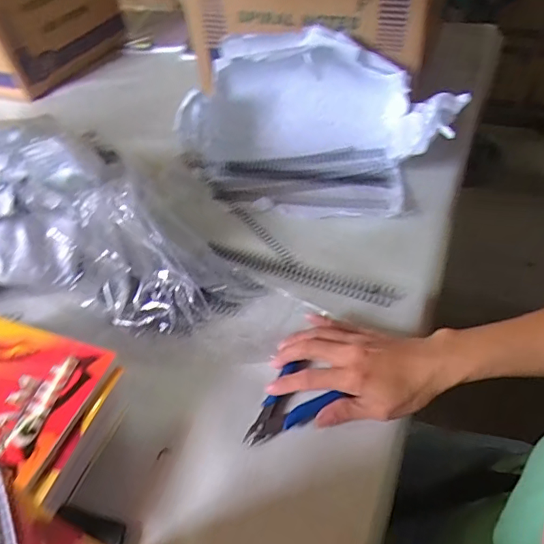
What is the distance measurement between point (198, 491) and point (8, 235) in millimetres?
282

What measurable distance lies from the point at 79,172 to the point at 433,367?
0.35 metres

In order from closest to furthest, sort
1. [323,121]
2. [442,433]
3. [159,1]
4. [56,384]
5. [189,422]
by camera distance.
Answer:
[56,384] < [189,422] < [442,433] < [323,121] < [159,1]

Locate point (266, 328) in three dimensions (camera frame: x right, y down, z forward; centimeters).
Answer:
(-0.6, 5.6, 46.3)

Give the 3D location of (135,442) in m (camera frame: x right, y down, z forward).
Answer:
(-0.117, 0.146, 0.403)

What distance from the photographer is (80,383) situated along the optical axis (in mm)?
376

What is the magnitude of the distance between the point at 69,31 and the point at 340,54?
0.58 meters

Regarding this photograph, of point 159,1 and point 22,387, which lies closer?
point 22,387

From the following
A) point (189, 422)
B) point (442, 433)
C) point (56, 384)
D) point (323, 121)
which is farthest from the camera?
point (323, 121)

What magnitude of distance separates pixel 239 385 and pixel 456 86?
1.13 metres

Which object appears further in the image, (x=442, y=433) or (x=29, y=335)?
(x=442, y=433)

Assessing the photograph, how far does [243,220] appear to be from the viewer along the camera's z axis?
57.4 cm

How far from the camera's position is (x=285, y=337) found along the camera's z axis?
448mm

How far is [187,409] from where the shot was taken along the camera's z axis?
16.67 inches

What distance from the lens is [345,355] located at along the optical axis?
0.39 metres

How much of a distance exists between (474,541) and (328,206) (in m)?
0.37

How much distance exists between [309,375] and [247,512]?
4.47 inches

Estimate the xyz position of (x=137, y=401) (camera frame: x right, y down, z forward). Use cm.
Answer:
(-12.0, 11.6, 42.0)

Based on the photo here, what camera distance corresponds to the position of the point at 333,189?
0.60m

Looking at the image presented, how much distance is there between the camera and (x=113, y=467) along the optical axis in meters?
0.39

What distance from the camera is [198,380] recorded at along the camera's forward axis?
1.445 ft

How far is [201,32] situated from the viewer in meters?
0.66

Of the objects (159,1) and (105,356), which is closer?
(105,356)
